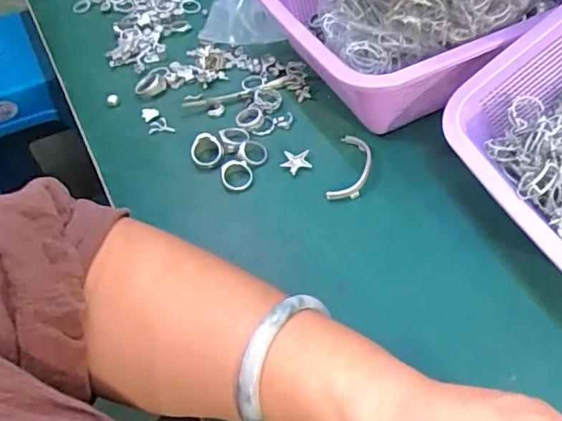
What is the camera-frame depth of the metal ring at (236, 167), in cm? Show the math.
Edge pixels: (220, 175), (253, 175)
Physical size parallel to the image plane ≈ 2.6 cm
Apparent size = 253 - 220 = 33 px
Focal length ≈ 520 px
Distance from the camera = focal length * physical size / apparent size = 520 * 2.6 / 33 = 41.0 cm
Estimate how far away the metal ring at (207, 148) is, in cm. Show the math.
Edge pixels: (207, 132), (207, 168)
Physical size parallel to the image plane ≈ 2.9 cm
Apparent size = 168 - 132 = 36 px
Distance from the camera = focal length * physical size / apparent size = 520 * 2.9 / 36 = 41.9 cm
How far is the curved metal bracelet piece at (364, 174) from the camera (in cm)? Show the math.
Edge pixels: (354, 135), (335, 200)
Physical size parallel to the image plane ≈ 5.2 cm
Apparent size = sqrt((354 - 335)^2 + (200 - 135)^2) = 68 px
Distance from the camera = focal length * physical size / apparent size = 520 * 5.2 / 68 = 39.8 cm
